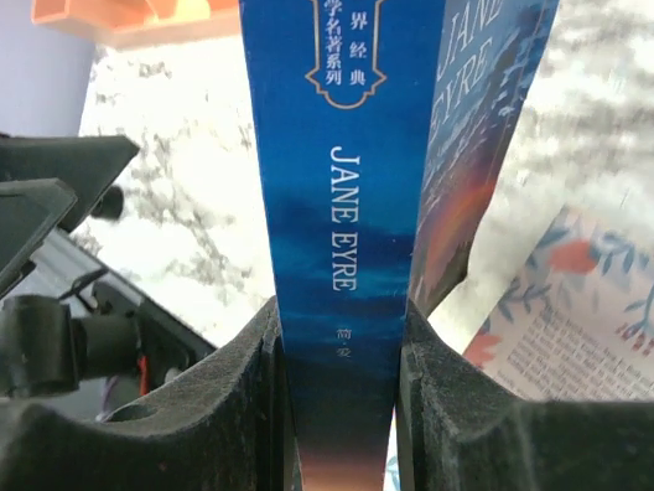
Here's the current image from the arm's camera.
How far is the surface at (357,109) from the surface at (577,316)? 20.8 cm
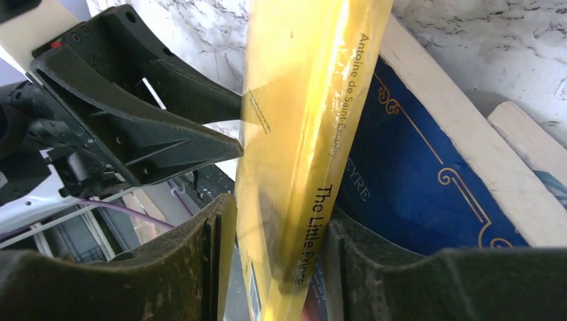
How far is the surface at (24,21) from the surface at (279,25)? 15.9 cm
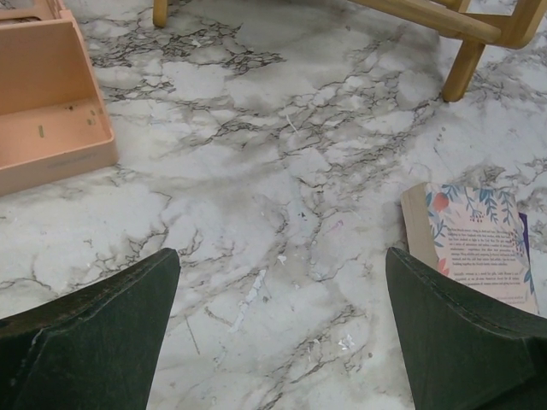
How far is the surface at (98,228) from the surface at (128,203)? 2.9 cm
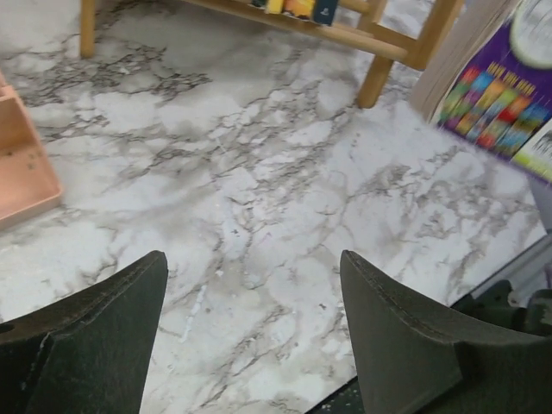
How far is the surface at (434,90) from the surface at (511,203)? 58.2 cm
